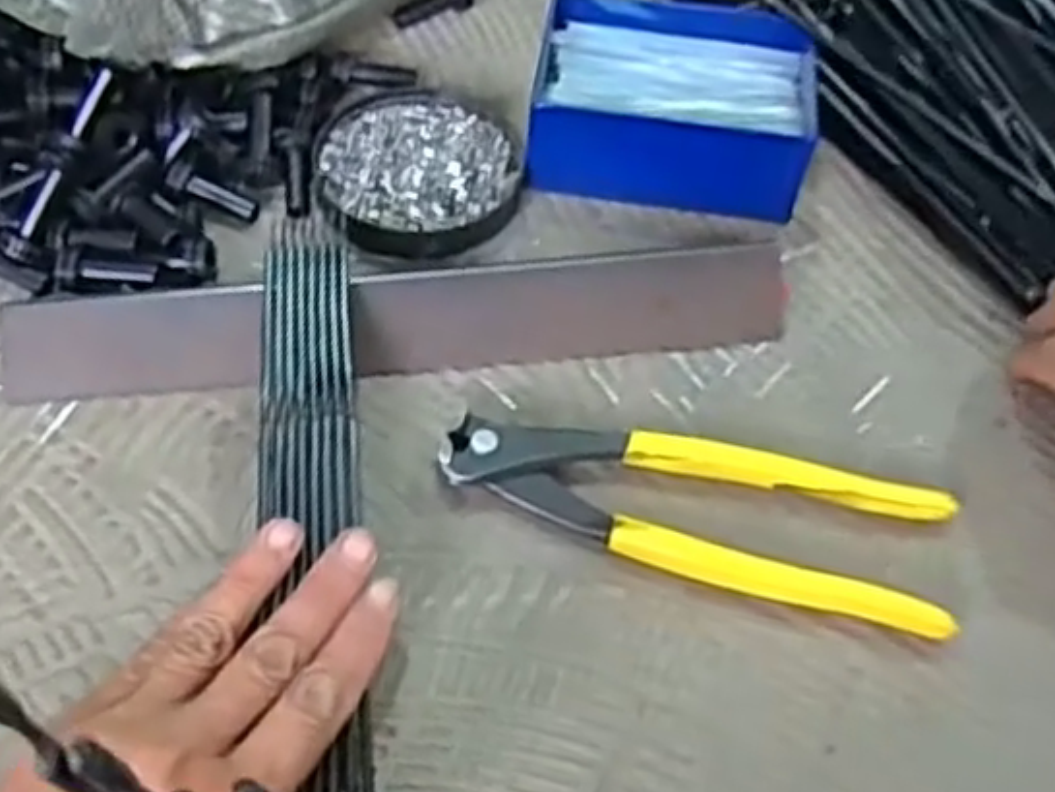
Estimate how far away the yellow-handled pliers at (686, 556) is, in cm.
39.6
